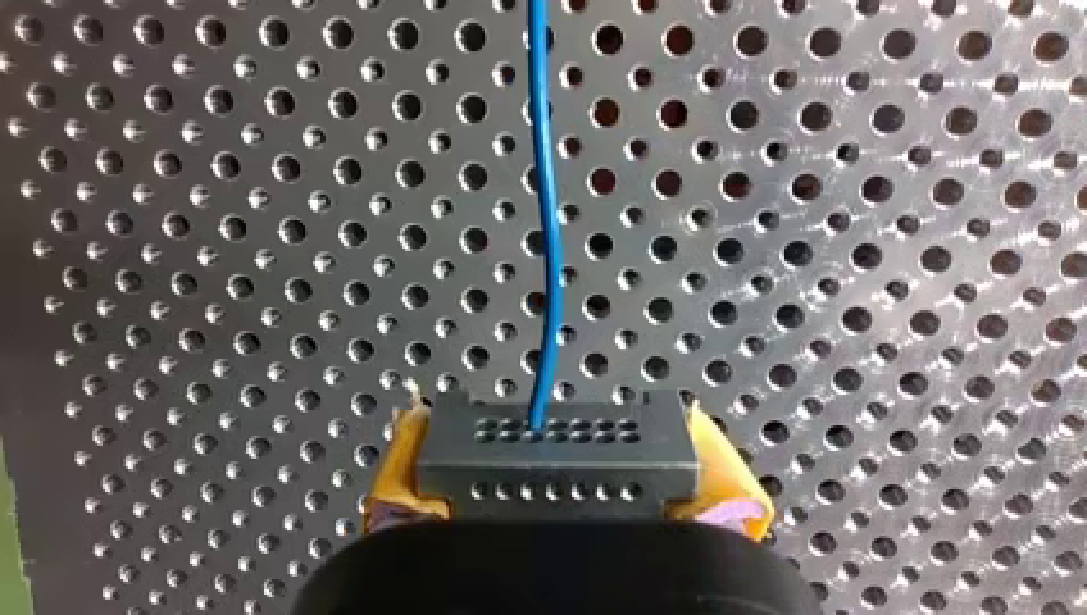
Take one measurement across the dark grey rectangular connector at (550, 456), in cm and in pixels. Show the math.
Actual size ≈ 4.0 cm
Edge pixels: (419, 456), (696, 456)
Size in the image = 696 − 419 = 277 px
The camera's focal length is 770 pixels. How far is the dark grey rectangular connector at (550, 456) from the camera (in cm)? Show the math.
Depth = focal length × actual size ÷ size in the image = 770 × 4.0 ÷ 277 = 11.1 cm
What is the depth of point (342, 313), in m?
0.260
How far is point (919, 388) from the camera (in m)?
0.249
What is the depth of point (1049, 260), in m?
0.229
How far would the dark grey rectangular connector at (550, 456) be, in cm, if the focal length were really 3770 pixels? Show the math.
Depth = focal length × actual size ÷ size in the image = 3770 × 4.0 ÷ 277 = 54.4 cm
